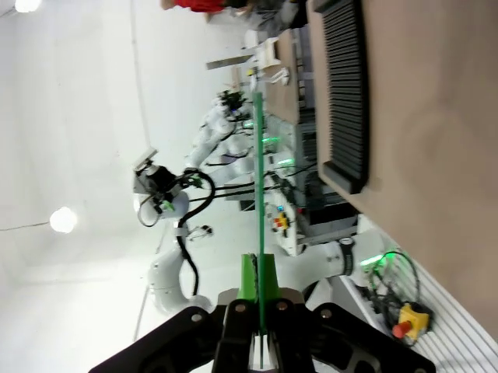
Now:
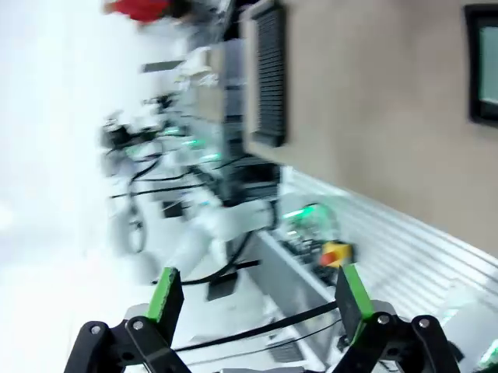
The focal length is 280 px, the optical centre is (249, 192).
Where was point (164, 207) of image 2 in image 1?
[242, 200]
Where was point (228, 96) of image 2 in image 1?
[300, 92]
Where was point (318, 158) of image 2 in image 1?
[406, 224]
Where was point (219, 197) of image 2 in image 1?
[294, 205]
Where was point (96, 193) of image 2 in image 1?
hidden
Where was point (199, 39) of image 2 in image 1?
[266, 29]
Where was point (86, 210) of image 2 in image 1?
hidden
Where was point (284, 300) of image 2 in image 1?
hidden
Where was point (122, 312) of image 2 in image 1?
hidden
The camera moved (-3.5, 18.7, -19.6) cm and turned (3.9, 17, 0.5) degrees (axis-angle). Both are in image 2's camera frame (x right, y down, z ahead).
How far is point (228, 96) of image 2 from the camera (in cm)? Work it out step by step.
Match in image 1: (300, 92)
Lens distortion: too large to triangulate
Depth by eye ~ 196.4 cm
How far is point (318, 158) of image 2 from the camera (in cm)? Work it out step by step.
Match in image 1: (406, 224)
Lens distortion: too large to triangulate
Depth by eye ~ 73.3 cm
